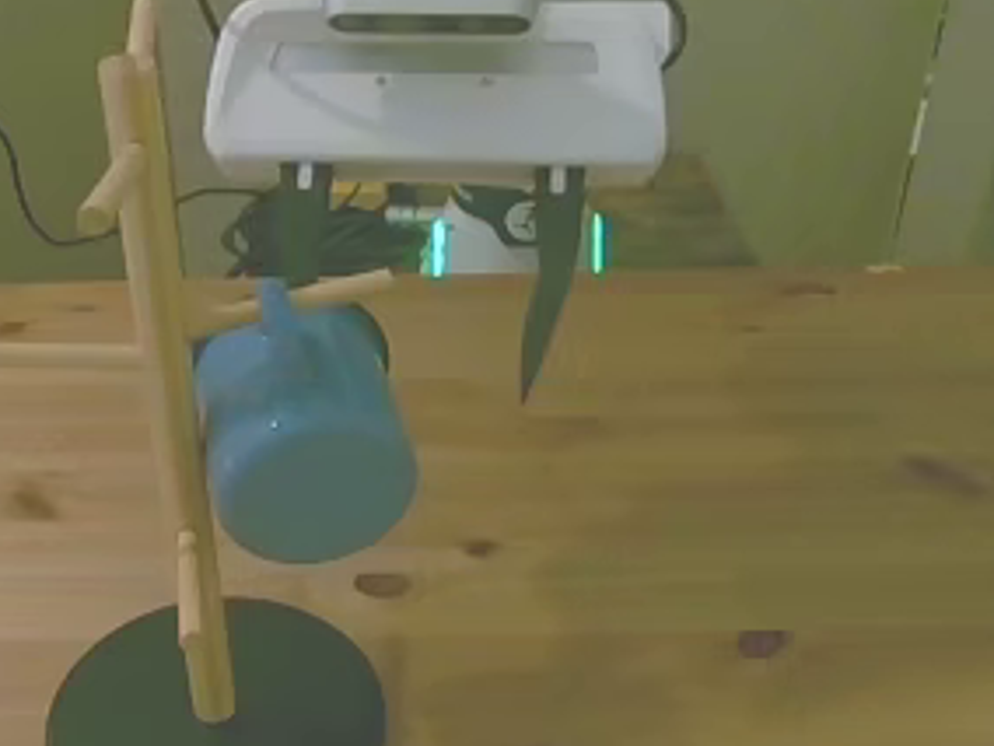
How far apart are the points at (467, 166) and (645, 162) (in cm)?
7.8
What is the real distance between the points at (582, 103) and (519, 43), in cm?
3.9
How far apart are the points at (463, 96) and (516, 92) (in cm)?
2.2
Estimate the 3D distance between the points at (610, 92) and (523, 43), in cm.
4.4
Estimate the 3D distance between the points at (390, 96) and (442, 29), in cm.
3.8
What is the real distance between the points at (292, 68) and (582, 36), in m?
0.126
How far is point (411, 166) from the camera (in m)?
0.618
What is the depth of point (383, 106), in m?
0.593
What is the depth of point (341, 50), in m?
0.603
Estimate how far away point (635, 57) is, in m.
0.585
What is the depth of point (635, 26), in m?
0.587
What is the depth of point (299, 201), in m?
0.597
